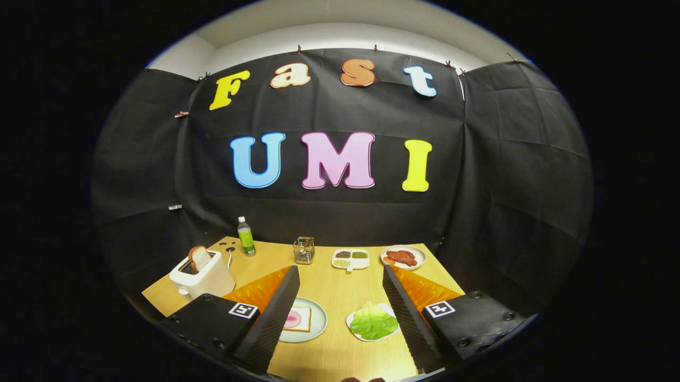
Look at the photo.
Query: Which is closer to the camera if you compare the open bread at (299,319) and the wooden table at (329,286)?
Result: the open bread
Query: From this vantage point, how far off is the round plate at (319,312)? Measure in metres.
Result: 0.375 metres
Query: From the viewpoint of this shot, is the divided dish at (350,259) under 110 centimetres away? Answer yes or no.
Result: yes
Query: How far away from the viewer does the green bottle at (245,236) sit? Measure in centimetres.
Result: 68.9 centimetres
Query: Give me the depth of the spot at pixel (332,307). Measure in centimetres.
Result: 41.8 centimetres
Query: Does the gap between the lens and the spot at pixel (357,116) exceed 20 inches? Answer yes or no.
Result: yes
